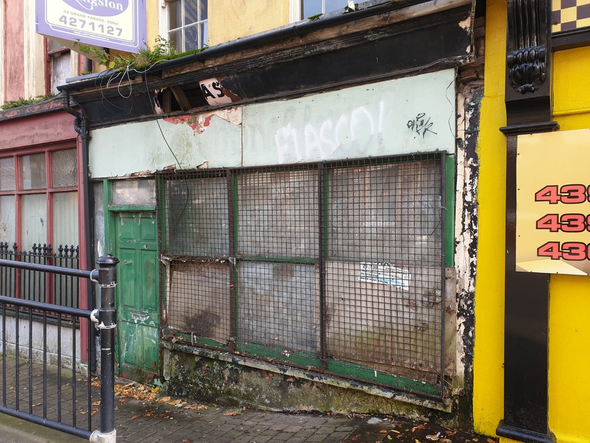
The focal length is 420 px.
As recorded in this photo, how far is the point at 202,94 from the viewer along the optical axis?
5328 millimetres

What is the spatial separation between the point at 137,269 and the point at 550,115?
5.34 meters

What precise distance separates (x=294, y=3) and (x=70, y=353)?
6369 mm

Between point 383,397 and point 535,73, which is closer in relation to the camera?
point 535,73

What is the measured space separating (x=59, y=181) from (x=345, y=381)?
5868 millimetres

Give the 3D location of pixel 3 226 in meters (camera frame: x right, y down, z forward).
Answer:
(-5.71, 0.10, 8.20)

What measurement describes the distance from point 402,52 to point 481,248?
6.29 feet

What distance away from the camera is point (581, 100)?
318cm

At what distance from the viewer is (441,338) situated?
371 centimetres

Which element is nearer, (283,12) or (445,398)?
(445,398)

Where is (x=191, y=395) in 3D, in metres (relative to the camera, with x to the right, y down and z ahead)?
(-1.36, 2.28, 5.49)

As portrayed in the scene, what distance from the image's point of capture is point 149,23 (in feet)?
20.3

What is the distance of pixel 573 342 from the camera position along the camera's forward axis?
3213mm

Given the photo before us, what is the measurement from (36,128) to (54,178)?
0.91 m

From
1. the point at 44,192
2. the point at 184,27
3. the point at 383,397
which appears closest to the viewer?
the point at 383,397

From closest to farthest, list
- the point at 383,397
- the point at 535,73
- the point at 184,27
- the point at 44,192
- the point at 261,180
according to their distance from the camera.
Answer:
the point at 535,73, the point at 383,397, the point at 261,180, the point at 184,27, the point at 44,192

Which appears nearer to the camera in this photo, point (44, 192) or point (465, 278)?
point (465, 278)

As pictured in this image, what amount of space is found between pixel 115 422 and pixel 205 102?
4.06 meters

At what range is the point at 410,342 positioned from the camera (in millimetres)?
3926

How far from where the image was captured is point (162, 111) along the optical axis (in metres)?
5.66

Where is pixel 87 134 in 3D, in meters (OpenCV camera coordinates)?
(-3.17, -1.33, 6.38)

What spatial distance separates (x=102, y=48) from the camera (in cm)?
629

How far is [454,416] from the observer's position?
371cm
